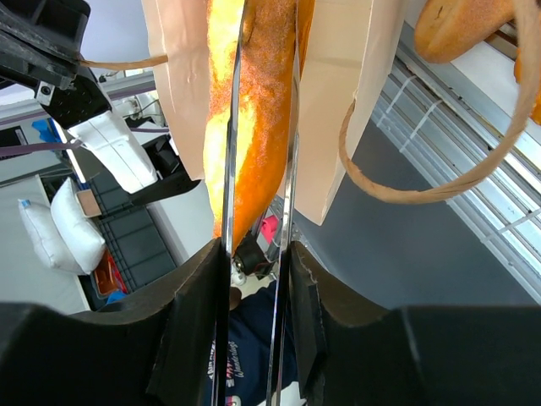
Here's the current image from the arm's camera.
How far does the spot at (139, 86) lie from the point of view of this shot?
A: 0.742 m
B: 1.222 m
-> A
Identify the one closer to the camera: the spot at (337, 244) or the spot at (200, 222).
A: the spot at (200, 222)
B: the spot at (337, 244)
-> B
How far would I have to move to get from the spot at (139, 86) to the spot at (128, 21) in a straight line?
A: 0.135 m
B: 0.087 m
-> A
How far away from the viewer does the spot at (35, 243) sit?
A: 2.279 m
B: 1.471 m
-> A
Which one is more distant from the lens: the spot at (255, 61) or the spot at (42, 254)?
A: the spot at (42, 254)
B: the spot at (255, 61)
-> A
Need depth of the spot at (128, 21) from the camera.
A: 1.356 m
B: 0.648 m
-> B
